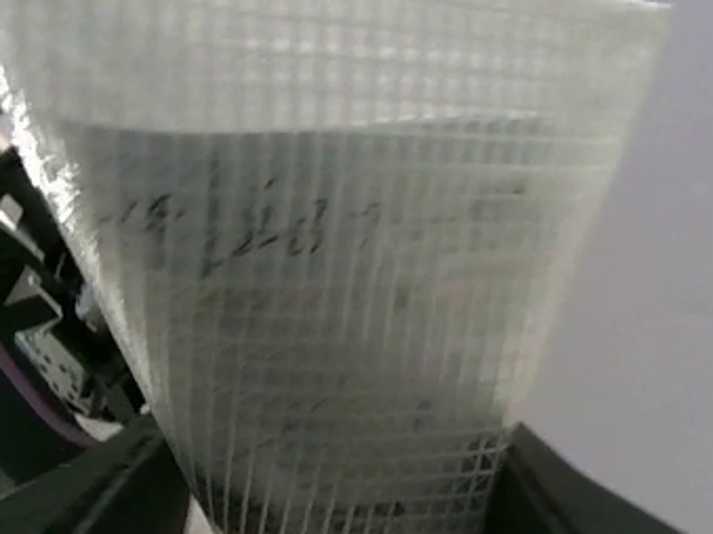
Distance of the spot at pixel (476, 190) from the lens in mm? Just the number. Answer: 94
Give me the depth of the spot at pixel (112, 263). [mm] Just the number. Answer: 95
Distance of the spot at pixel (440, 528) from camera < 64 mm? Answer: No.
Which has the larger depth value, the spot at pixel (493, 432) or the spot at pixel (131, 3)? Answer: spot at pixel (493, 432)
How far is the spot at pixel (476, 190) located from the spot at pixel (440, 528) in mm? Just the number. Answer: 54
How far away does the spot at pixel (139, 251) sit from the point where this was shot in mm? Just the number. Answer: 93
What's the camera's distance to the spot at pixel (228, 244) in mm? Just the number. Answer: 93
